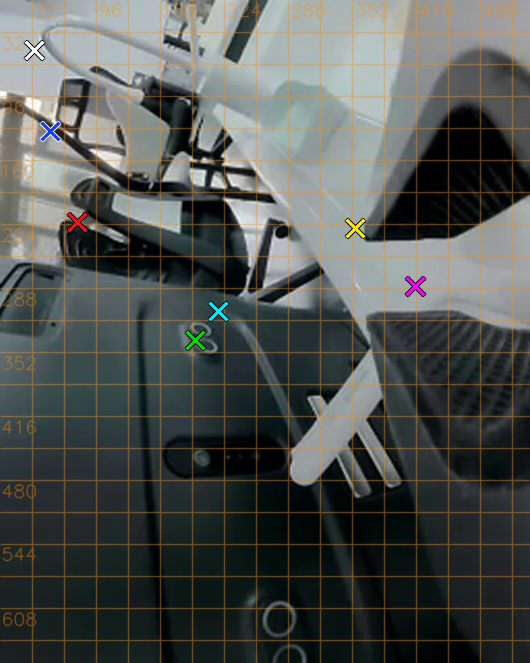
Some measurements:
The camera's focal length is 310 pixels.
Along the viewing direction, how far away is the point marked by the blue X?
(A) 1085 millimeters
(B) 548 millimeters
B
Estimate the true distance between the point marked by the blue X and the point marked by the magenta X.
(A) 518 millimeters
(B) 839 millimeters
B
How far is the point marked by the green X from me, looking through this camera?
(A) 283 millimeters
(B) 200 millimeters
A
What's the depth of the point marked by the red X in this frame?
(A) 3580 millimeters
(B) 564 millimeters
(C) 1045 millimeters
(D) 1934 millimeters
B
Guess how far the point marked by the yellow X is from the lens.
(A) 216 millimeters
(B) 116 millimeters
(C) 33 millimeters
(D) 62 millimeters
A
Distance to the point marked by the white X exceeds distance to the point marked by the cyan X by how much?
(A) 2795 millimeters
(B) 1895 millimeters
B
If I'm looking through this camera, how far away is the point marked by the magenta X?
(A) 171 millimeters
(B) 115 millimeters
A
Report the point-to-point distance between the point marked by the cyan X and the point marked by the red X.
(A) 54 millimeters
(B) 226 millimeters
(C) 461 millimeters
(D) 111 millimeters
C
